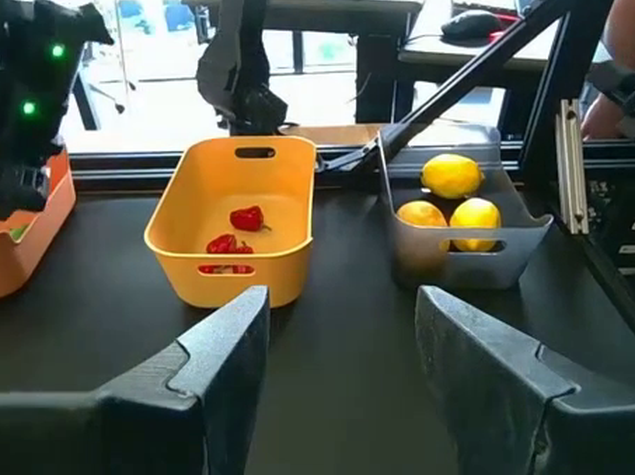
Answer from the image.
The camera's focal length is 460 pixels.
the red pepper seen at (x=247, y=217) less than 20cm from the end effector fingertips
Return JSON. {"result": false}
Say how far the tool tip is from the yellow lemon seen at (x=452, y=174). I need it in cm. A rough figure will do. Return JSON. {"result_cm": 43}
